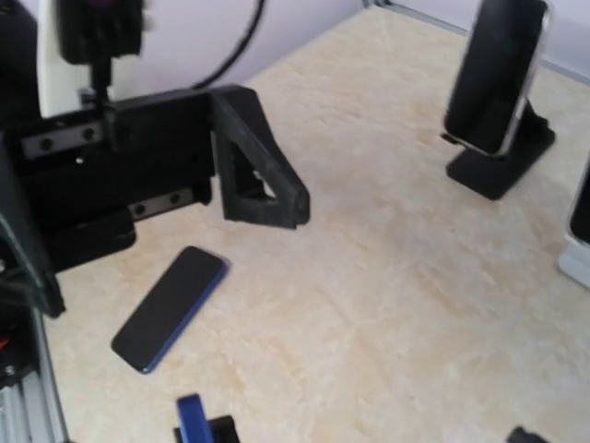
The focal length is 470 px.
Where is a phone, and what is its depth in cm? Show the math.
Position in the image: (191, 279)
Edge pixels: (127, 362), (209, 254)
Apparent size = sqrt((209 - 127)^2 + (362 - 254)^2) = 136 px
Actual size: about 14.5 cm
Distance = focal length * actual size / apparent size = 470 * 14.5 / 136 = 50.1 cm
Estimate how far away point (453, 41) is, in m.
0.639
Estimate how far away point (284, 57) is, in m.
0.820
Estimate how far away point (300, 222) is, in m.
0.184
